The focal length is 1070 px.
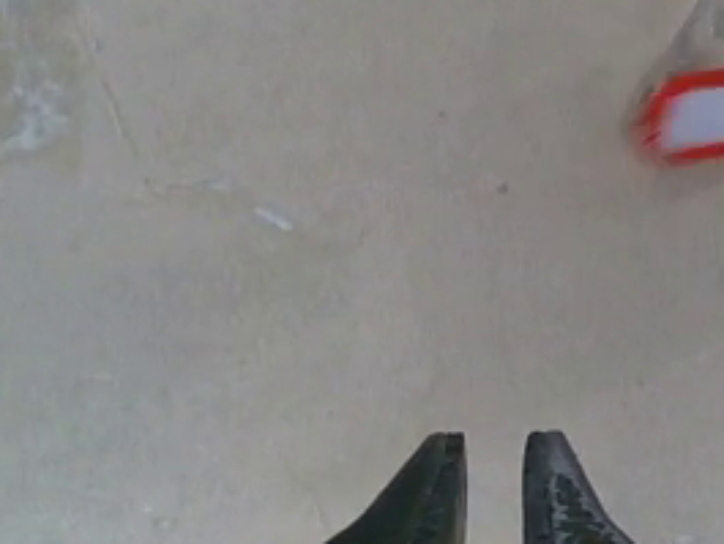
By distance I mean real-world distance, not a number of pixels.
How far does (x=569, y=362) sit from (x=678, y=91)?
0.07 metres

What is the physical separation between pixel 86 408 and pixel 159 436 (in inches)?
0.66

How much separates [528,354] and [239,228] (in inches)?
2.86

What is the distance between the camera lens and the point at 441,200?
0.830ft

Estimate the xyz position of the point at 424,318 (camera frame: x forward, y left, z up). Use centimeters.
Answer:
(25.0, -1.5, -1.1)

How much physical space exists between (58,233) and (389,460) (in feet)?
0.29

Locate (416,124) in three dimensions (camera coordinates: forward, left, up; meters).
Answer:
(0.255, -0.014, 0.035)

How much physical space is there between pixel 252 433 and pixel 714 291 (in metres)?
0.11

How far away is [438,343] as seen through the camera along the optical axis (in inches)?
9.80

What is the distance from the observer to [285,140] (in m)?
0.26

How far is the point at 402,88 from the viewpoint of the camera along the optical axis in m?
0.26

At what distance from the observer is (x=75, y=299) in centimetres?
25.0

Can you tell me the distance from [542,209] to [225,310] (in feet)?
0.25

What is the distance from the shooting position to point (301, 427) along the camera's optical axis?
0.809 ft

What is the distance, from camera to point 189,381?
0.25m

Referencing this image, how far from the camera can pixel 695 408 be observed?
247 mm

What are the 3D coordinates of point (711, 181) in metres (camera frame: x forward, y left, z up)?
(0.254, -0.087, 0.022)

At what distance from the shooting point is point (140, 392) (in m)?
0.25
